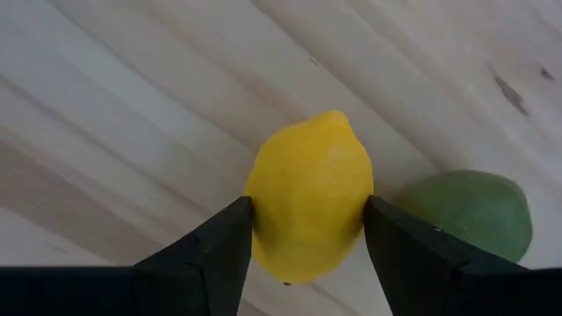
The green fruit at (473, 211) fixed: must the gripper move left to align with it? -> no
To reach the yellow lemon, which way would the green fruit at (473, 211) need to slide across the image, right or left? -> left
Quick question: up or down in the image to get the gripper closer to the yellow lemon? -> up
